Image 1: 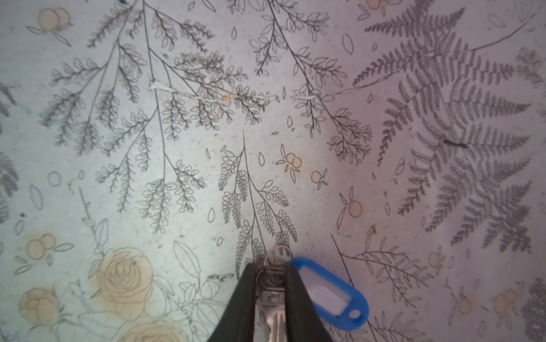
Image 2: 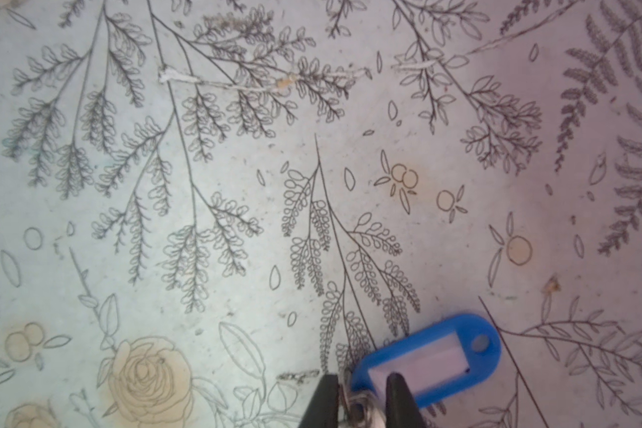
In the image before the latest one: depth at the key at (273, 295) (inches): 3.9
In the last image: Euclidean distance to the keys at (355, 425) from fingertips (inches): 0.6
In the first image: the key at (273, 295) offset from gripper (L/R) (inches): right 0.1
